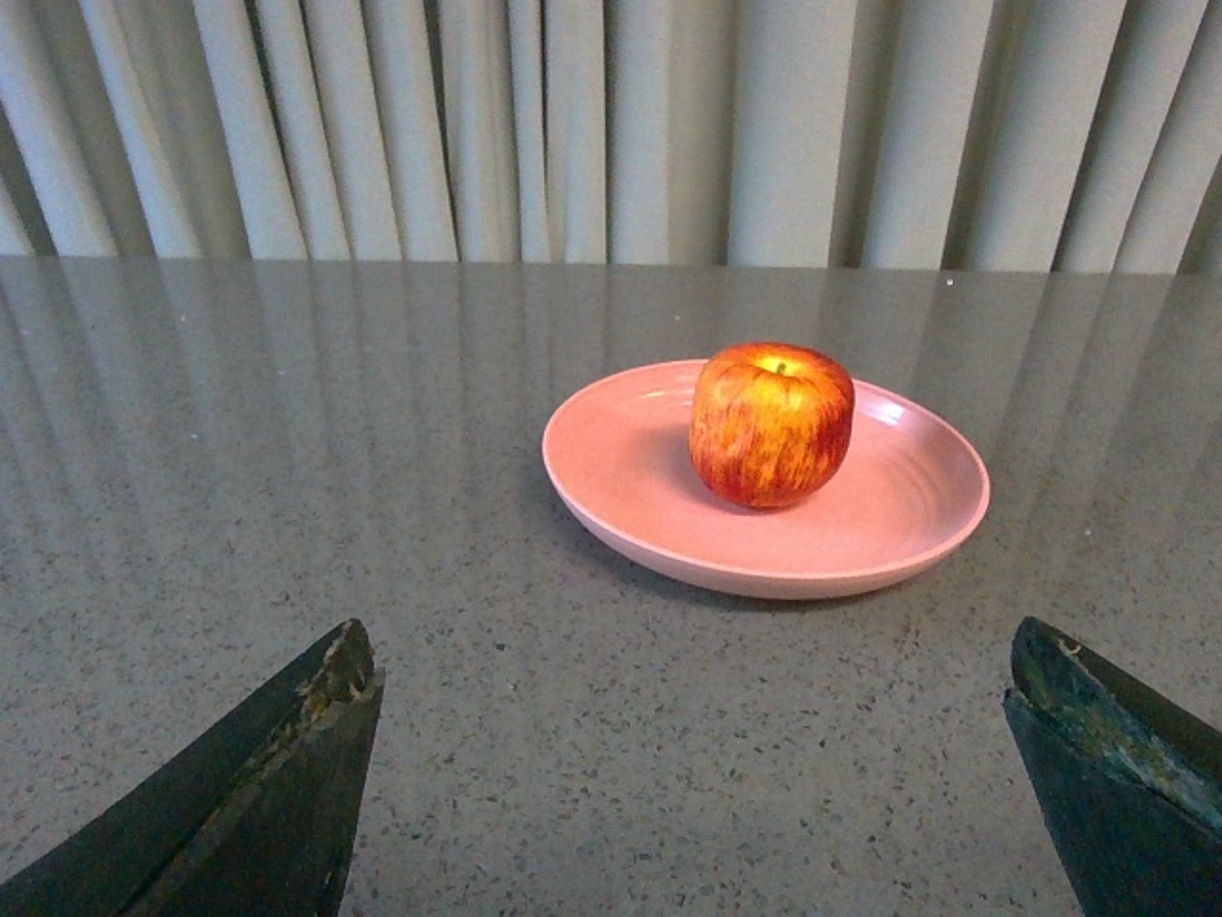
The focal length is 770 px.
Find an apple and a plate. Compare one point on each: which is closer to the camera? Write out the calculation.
Apple: at (770, 430), depth ~ 29.9 cm
Plate: at (905, 497), depth ~ 34.2 cm
Compare the depths: 29.9 < 34.2
Closer: apple
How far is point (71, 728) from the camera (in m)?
0.232
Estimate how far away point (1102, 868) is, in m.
0.082
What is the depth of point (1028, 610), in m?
0.286
